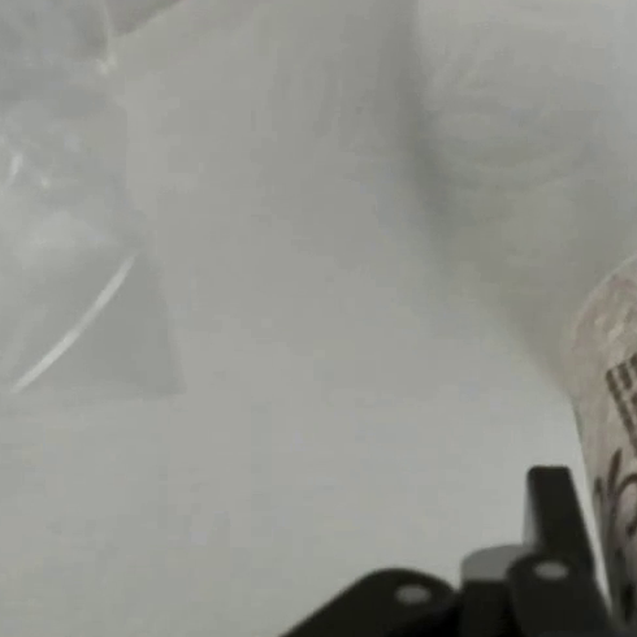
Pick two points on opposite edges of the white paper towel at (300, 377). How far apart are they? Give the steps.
Physical size ≈ 12.9 cm
Opposite edges: (131, 152), (449, 575)
Size in the image = √((449 - 131)² + (575 - 152)²) = 529 px
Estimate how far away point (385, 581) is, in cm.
12.4
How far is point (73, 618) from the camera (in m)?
0.25
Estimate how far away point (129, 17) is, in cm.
18.3
